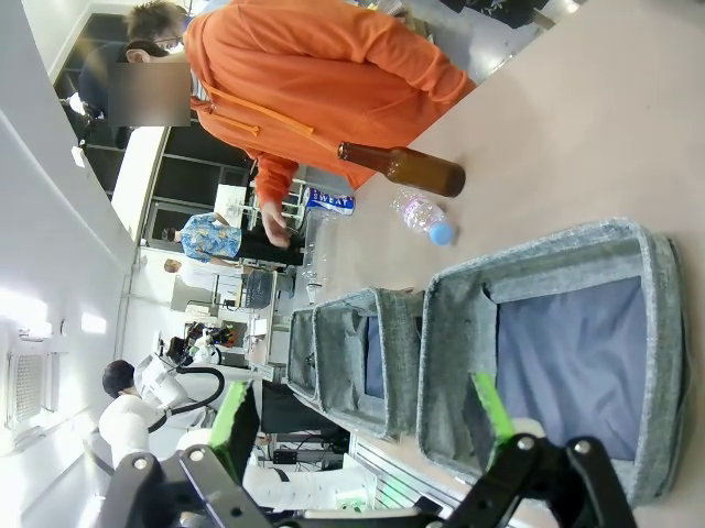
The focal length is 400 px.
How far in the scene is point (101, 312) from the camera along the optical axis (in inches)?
167.40

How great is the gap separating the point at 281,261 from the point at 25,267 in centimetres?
285.5

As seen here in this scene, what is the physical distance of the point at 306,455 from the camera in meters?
2.46

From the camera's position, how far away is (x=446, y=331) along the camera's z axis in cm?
47.3

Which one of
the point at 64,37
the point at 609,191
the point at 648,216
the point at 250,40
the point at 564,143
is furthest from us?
the point at 64,37

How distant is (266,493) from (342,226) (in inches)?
29.39

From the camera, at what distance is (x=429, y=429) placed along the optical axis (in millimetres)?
438

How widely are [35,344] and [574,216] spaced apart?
3.50m

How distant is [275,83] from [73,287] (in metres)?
3.67

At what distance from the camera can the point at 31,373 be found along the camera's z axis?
2.33 meters

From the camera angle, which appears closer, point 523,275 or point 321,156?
point 523,275

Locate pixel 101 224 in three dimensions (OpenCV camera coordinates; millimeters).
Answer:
(-2829, -528, 3834)

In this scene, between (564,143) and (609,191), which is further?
(564,143)

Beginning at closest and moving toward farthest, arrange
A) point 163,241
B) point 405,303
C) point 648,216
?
1. point 648,216
2. point 405,303
3. point 163,241

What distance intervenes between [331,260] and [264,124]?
0.45 meters

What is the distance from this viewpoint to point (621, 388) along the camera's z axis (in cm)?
28.0

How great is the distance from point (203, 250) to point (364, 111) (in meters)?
3.90

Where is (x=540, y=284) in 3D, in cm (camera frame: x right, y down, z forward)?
(20.1, 1.4, 39.5)

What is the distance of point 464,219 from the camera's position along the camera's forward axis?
56.5 cm

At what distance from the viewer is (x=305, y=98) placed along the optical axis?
73.8 centimetres

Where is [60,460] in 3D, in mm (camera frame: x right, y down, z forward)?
(-2835, 1826, 2764)

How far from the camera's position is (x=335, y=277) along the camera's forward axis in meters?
1.08

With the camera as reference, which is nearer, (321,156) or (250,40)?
(250,40)
